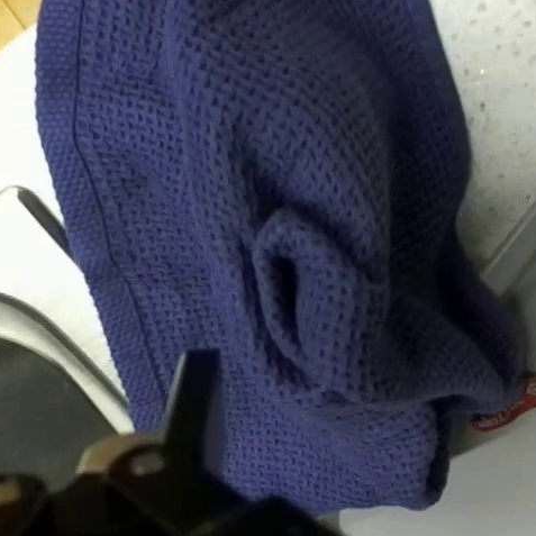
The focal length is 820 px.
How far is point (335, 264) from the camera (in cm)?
25.4
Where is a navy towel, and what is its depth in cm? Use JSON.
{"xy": [254, 127], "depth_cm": 25.5}
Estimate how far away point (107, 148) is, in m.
0.31
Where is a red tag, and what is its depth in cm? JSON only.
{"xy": [489, 421], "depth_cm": 35.4}
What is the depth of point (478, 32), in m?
0.29
